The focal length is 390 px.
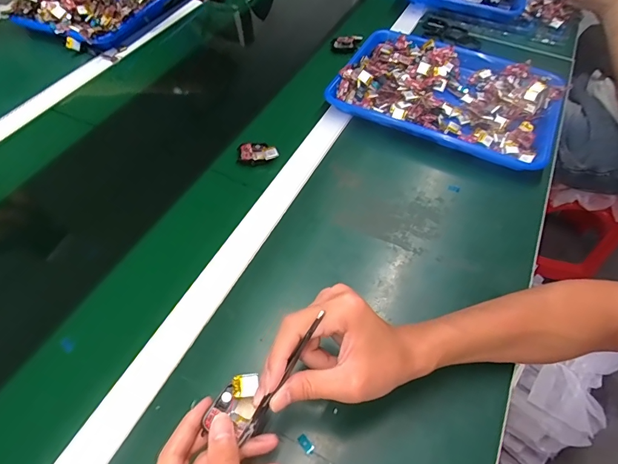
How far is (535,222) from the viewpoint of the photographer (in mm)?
495

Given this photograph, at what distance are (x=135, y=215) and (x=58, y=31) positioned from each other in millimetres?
498

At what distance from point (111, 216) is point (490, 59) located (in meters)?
0.976

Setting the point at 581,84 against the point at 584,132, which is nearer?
the point at 584,132

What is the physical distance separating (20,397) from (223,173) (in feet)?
1.096

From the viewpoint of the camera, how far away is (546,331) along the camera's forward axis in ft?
1.166

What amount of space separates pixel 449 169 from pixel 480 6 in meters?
0.422

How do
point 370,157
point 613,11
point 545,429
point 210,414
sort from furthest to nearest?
point 545,429 > point 613,11 > point 370,157 > point 210,414

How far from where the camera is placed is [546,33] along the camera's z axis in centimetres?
76.2

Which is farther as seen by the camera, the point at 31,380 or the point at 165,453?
the point at 31,380

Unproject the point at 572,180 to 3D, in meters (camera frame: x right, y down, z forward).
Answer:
(0.618, -0.120, 0.911)

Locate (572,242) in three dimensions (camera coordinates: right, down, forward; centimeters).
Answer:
(95.7, 3.8, 141.2)

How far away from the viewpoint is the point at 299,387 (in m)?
0.290

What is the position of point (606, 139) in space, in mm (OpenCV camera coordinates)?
(619, -192, 809)

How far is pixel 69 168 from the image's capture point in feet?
3.168

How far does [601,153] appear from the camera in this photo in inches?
31.98

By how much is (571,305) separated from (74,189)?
107.5cm

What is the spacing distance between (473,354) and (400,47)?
56.1cm

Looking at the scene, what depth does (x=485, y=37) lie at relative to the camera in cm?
76.0

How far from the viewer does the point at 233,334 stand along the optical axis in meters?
0.401

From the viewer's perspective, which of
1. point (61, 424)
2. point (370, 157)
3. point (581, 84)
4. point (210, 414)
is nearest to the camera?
point (210, 414)

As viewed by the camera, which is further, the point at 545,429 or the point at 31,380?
the point at 545,429

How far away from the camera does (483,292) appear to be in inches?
17.10
